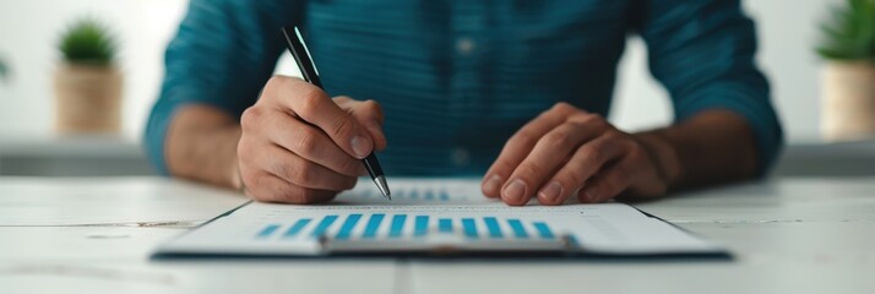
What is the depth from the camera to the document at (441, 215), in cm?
49.2
